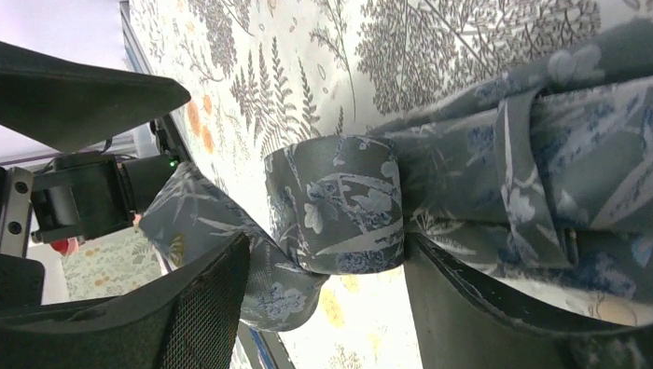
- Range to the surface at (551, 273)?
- 110 millimetres
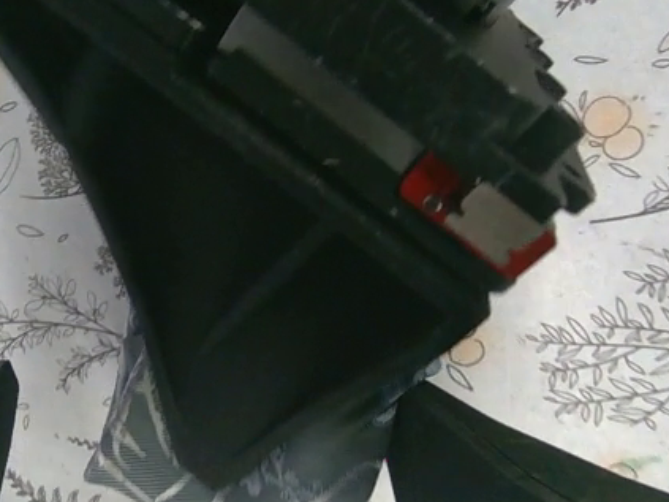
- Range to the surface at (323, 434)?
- 127 millimetres
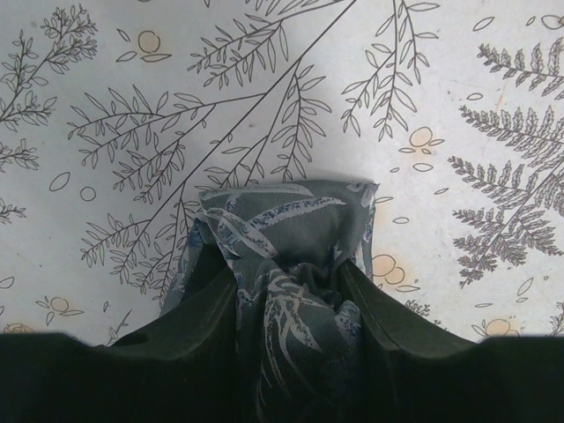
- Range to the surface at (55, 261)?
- 162 millimetres
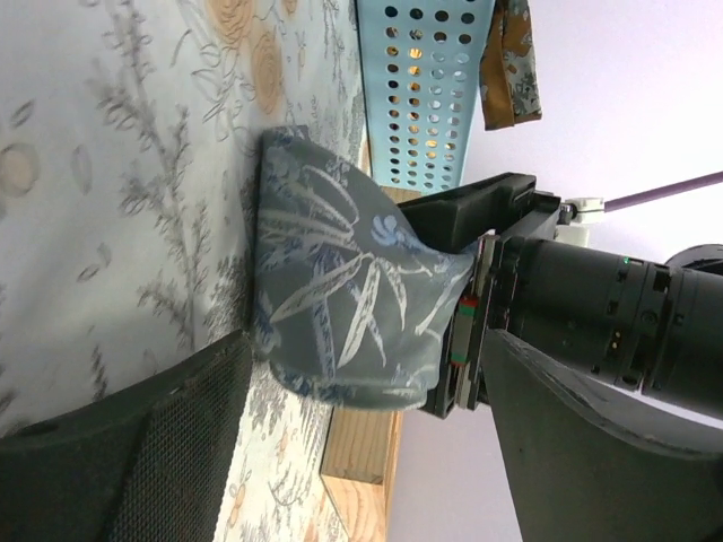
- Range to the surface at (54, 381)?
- 90 millimetres
